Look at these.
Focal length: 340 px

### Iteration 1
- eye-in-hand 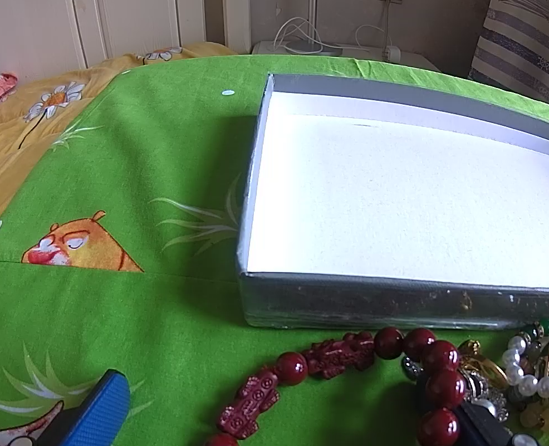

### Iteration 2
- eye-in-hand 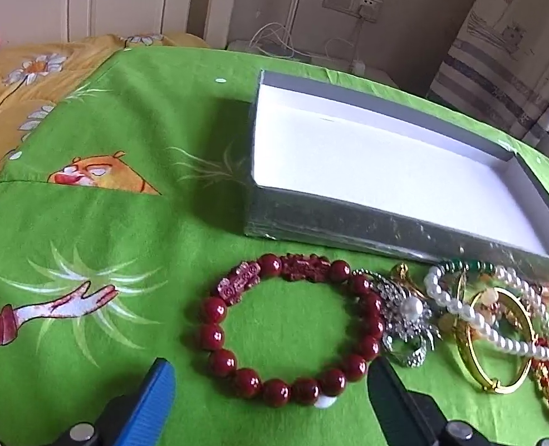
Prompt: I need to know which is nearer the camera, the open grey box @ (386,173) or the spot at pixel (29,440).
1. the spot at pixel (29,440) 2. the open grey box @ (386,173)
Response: 1. the spot at pixel (29,440)

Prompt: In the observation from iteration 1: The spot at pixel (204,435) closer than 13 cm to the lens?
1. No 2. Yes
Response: 2. Yes

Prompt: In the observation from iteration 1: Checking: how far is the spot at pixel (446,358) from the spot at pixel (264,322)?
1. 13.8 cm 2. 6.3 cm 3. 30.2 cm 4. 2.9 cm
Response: 2. 6.3 cm

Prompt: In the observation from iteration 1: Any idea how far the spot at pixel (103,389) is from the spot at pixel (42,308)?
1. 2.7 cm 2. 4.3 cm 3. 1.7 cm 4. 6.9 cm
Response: 4. 6.9 cm

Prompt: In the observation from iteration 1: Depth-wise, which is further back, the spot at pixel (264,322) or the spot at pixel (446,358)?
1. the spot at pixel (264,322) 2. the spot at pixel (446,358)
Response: 1. the spot at pixel (264,322)

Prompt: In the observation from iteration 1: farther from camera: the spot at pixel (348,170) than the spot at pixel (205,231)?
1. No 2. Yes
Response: 2. Yes

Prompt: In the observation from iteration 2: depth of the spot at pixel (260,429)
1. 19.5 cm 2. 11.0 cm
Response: 2. 11.0 cm

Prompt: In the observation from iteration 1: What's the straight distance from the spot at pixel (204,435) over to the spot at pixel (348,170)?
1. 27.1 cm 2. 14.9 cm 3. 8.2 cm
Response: 2. 14.9 cm

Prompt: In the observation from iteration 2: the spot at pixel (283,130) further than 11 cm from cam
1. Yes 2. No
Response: 1. Yes

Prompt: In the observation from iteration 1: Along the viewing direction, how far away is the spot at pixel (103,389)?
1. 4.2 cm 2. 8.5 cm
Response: 2. 8.5 cm

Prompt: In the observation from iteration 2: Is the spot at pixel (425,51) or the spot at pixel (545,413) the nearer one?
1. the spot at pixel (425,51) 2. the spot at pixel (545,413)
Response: 2. the spot at pixel (545,413)

